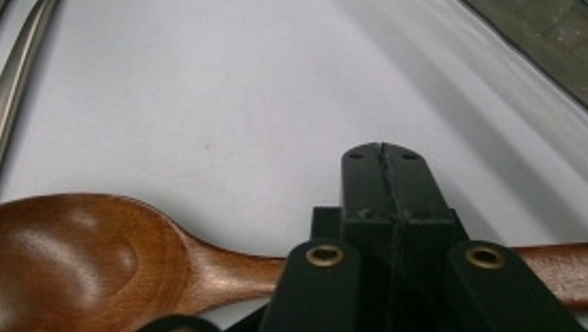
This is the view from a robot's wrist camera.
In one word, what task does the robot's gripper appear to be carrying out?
Grasping

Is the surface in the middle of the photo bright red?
No, the surface is a pale greyish white.

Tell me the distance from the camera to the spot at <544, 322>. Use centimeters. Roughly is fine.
5 centimetres

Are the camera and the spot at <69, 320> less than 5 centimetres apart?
no

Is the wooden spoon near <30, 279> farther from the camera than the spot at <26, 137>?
no

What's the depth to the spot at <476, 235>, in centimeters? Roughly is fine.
11 centimetres

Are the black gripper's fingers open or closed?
Closed, or nearly so

